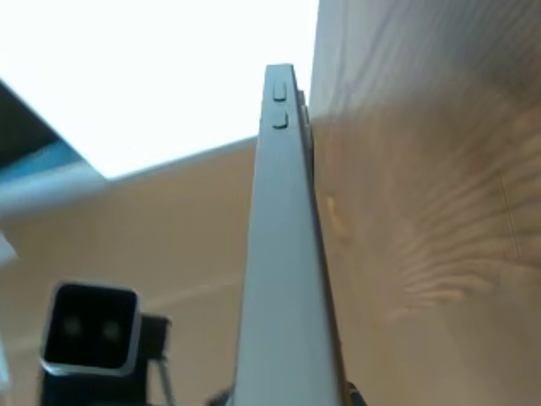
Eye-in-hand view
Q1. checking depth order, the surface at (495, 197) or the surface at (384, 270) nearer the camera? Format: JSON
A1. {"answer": "surface at (495, 197)"}

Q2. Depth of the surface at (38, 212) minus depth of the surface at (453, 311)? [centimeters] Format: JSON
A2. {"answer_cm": 41.1}

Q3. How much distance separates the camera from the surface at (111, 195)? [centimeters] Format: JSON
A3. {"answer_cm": 87.7}

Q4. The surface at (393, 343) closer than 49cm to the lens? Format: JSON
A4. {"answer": false}

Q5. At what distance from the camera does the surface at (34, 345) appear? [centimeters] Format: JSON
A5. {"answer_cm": 83.1}

